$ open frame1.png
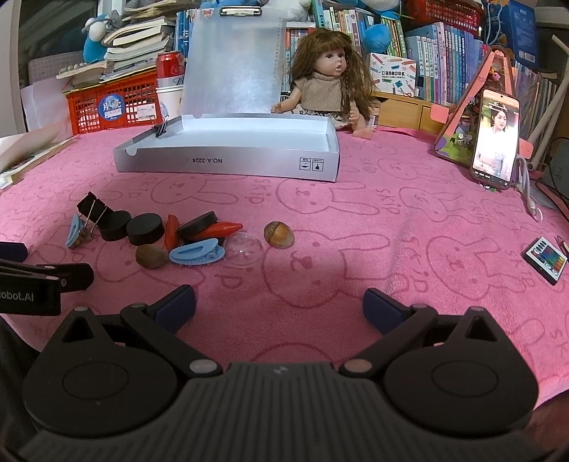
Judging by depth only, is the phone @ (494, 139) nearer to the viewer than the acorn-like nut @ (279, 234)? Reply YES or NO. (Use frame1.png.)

NO

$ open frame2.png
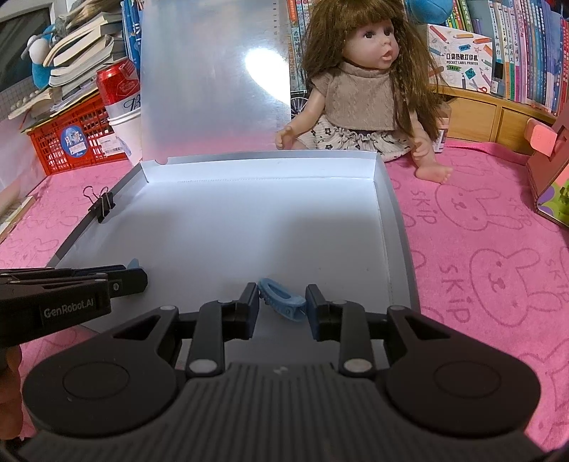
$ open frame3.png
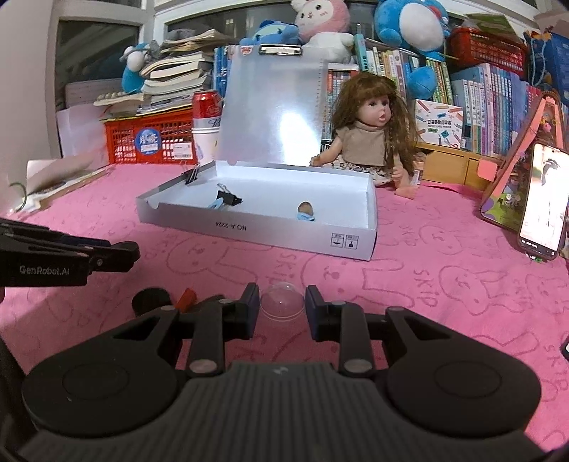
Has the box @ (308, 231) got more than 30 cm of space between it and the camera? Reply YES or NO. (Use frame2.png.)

NO

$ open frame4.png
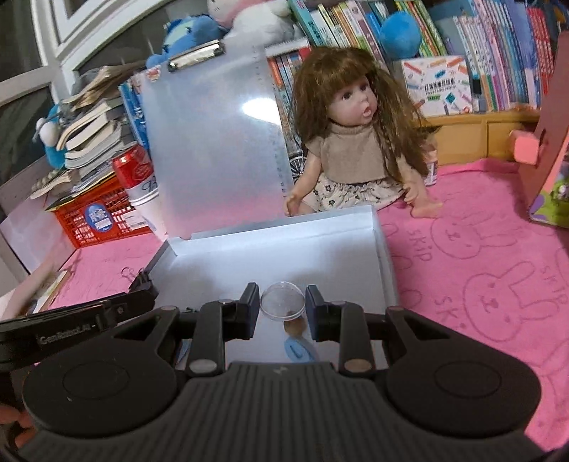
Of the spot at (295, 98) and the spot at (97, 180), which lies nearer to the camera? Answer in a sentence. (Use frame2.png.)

Of the spot at (295, 98) and the spot at (97, 180), the shallower in depth is the spot at (295, 98).

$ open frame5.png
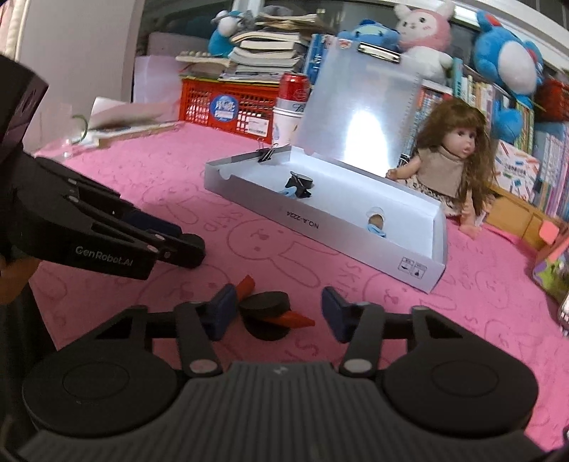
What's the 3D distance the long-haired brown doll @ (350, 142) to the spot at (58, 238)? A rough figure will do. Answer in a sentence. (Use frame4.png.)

distance from the long-haired brown doll @ (350, 142) to the spot at (58, 238) is roughly 78 cm

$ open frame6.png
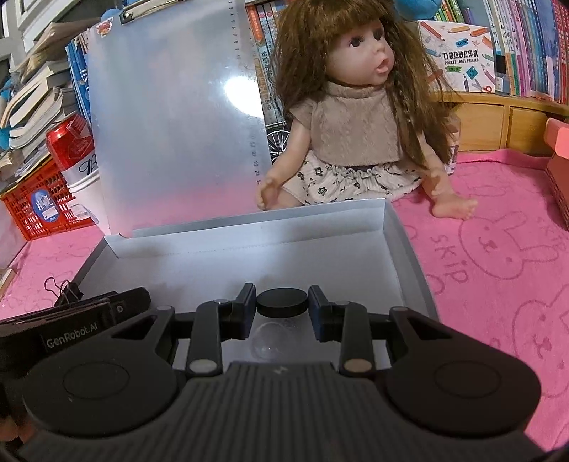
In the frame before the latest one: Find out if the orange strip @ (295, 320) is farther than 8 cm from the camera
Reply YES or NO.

YES

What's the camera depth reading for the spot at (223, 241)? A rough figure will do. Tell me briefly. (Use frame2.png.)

The depth of the spot at (223, 241) is 23 cm.

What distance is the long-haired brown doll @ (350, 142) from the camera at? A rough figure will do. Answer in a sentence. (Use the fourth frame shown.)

The picture puts the long-haired brown doll @ (350, 142) at a depth of 33 cm.

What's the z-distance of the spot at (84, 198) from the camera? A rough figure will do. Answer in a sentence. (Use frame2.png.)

The distance from the camera to the spot at (84, 198) is 35 cm.

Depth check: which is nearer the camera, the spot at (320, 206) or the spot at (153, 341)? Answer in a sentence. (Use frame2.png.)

When the spot at (320, 206) and the spot at (153, 341) are compared by distance to the camera, the closer is the spot at (153, 341).

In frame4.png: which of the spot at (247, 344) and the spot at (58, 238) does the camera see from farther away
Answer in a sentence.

In terms of distance to the camera, between the spot at (247, 344) and the spot at (58, 238) the larger belongs to the spot at (58, 238).

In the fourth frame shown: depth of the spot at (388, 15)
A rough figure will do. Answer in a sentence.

Judging by eye, the spot at (388, 15) is 32 cm from the camera.

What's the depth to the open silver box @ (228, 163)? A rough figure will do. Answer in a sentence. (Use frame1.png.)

The camera is separated from the open silver box @ (228, 163) by 30 cm.

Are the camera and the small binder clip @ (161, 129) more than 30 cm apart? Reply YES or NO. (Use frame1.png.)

YES

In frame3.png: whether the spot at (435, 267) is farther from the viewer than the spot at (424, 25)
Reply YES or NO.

NO

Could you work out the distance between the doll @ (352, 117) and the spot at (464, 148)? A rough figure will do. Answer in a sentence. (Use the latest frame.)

The spot at (464, 148) lies at a distance from the doll @ (352, 117) of about 20 cm.

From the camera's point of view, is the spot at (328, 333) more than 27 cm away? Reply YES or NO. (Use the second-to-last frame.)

NO

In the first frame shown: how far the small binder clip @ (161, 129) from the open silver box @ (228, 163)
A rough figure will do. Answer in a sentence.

The straight-line distance between the small binder clip @ (161, 129) and the open silver box @ (228, 163) is 22 cm.

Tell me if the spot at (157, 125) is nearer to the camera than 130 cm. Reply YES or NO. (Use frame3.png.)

YES

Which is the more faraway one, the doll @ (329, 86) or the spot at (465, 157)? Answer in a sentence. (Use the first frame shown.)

Depth comparison of the doll @ (329, 86) and the spot at (465, 157): the farther is the doll @ (329, 86).

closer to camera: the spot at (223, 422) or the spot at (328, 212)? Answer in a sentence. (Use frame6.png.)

The nearer to the camera, of the spot at (223, 422) and the spot at (328, 212), is the spot at (223, 422).

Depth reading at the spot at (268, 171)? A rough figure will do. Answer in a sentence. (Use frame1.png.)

The picture puts the spot at (268, 171) at a depth of 30 cm.

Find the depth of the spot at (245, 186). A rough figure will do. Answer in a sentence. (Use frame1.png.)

From the lens, the spot at (245, 186) is about 29 cm away.

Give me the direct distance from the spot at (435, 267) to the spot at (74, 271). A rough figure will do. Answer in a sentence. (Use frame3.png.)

From the spot at (435, 267) to the spot at (74, 271) it is 32 cm.

